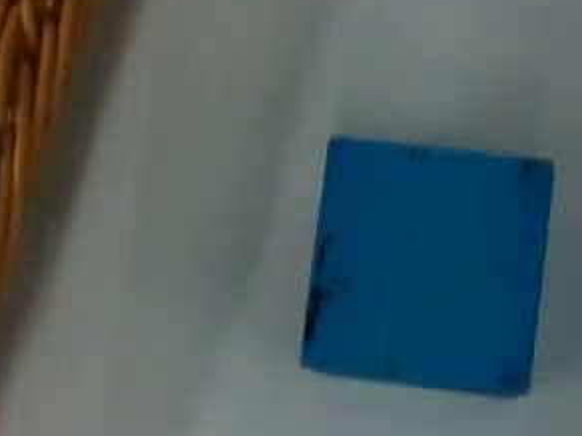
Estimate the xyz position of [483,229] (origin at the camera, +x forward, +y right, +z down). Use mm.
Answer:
(255, 41, 2)

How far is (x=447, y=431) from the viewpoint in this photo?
11.66 inches

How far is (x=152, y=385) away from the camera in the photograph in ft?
1.006

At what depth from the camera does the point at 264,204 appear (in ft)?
1.025

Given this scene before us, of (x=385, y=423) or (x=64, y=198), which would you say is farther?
(x=64, y=198)

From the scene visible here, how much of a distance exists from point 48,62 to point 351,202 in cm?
6.9

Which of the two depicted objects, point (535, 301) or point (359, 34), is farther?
point (359, 34)

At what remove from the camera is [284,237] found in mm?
310

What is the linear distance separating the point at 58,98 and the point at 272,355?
8.6 cm

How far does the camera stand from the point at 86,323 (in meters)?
0.312

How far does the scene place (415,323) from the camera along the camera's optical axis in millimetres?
253

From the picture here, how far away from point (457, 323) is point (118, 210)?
0.105 meters

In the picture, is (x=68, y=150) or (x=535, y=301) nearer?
(x=535, y=301)

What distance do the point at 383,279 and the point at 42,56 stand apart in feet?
0.276

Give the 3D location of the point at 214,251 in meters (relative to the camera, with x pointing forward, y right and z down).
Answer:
(0.311, -0.020, 0.009)

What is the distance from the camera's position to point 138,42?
0.324 meters

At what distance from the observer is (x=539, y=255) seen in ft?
0.828

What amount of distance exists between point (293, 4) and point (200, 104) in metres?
0.035

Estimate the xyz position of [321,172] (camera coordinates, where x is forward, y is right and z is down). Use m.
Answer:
(0.312, 0.008, -0.012)

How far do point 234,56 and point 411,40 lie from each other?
46mm

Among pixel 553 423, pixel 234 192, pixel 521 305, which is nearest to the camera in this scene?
pixel 521 305

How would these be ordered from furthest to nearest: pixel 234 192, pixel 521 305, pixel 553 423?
pixel 234 192, pixel 553 423, pixel 521 305

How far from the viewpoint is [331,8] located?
320mm
